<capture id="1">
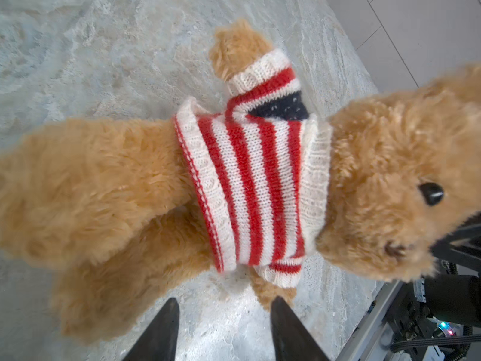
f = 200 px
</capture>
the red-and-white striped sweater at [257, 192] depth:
12.4 centimeters
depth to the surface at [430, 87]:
12.9 centimeters
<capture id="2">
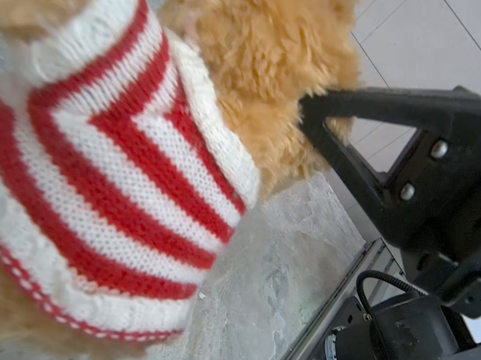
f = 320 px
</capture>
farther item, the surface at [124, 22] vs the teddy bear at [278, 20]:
the teddy bear at [278, 20]
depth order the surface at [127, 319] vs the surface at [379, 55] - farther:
the surface at [379, 55]
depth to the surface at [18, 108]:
9.6 centimeters
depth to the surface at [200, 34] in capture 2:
12.9 centimeters
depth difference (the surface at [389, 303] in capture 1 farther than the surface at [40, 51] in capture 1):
12.3 centimeters
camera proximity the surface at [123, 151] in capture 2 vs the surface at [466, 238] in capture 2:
the surface at [123, 151] in capture 2
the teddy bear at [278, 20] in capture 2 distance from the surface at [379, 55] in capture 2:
54.1 centimeters
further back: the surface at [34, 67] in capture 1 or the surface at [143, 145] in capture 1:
the surface at [34, 67] in capture 1
